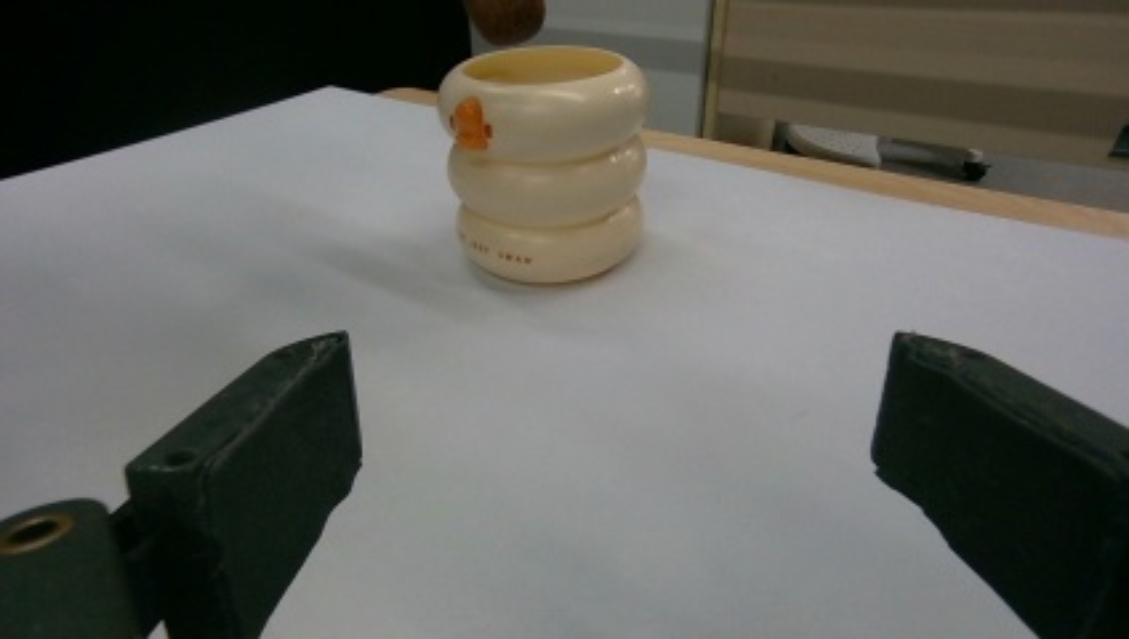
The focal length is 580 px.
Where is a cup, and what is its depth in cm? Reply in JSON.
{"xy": [541, 105], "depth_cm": 24.5}
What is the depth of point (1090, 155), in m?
1.116
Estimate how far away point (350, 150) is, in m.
0.480
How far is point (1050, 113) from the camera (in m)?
1.111
